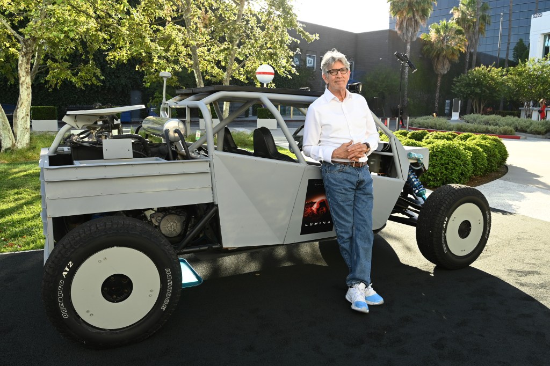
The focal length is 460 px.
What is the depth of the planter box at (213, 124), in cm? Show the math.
Opposite edges: (199, 122), (220, 122)
Real span ≈ 18.2 cm
Span in pixels = 220 - 199 = 21 px
Depth = focal length × real span / span in pixels = 460 × 18.2 / 21 = 398.7 cm
